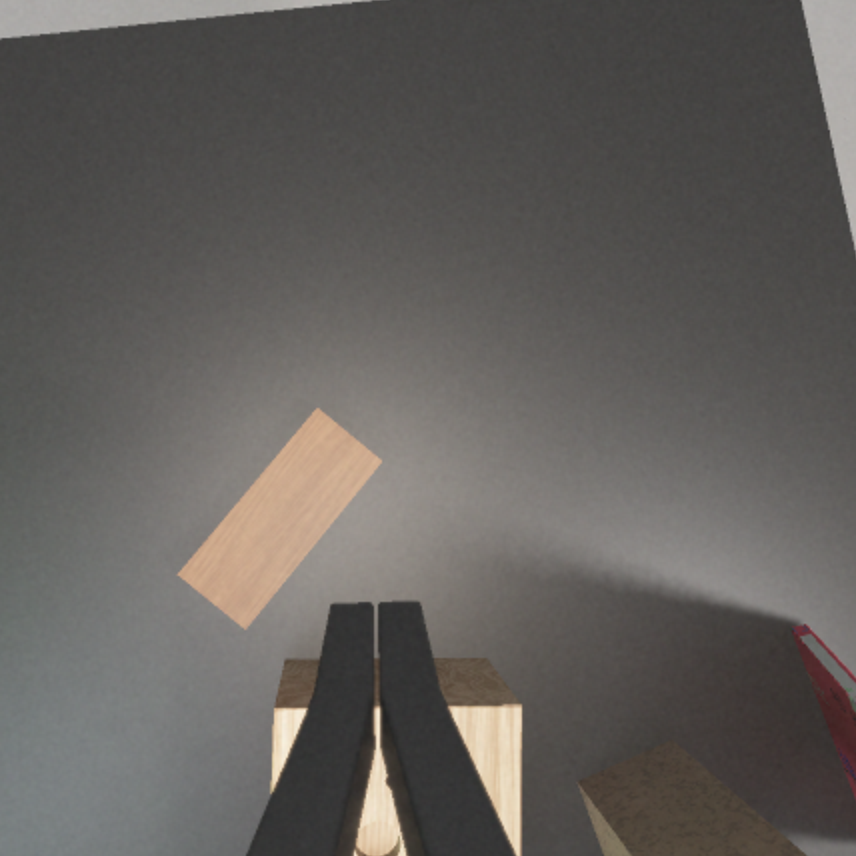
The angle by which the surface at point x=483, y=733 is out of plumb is 90°.
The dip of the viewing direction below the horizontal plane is 82°.
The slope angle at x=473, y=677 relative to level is 90°.
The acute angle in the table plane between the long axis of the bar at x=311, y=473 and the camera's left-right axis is 51°.
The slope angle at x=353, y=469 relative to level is 0°.
